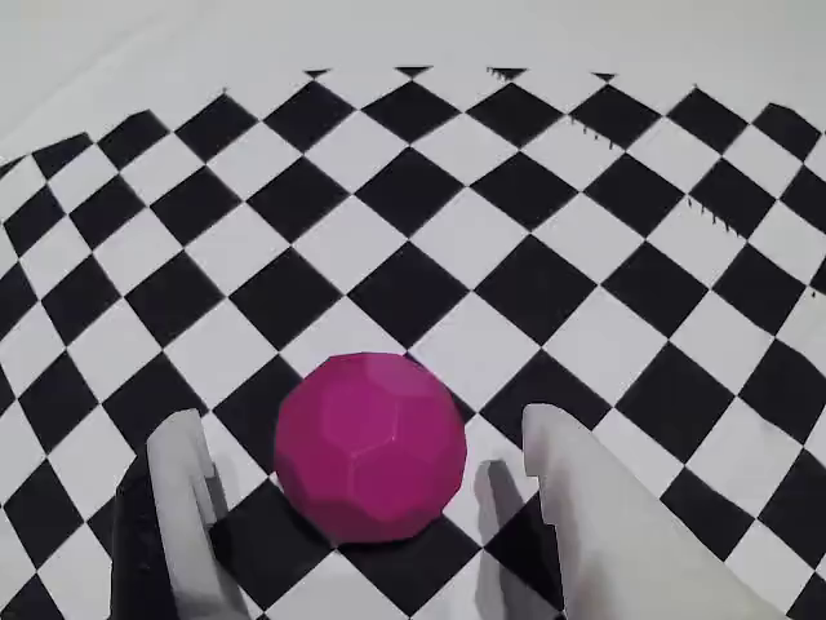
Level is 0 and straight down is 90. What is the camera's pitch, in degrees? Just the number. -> 60
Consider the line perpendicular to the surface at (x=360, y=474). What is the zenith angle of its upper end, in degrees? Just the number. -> 34
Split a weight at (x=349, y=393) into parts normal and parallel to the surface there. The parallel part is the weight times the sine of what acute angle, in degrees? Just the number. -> 12
